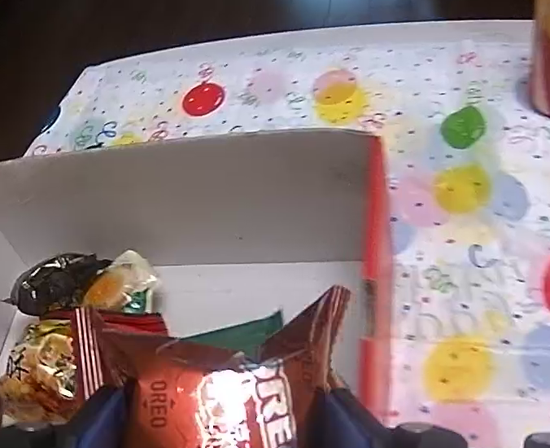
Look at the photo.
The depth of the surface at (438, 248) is 15.3 inches.
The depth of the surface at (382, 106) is 19.4 inches.
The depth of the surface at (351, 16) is 77.8 inches.
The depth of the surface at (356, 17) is 77.4 inches.
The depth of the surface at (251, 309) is 15.3 inches.
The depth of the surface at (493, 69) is 19.5 inches.
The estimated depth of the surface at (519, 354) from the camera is 12.9 inches.
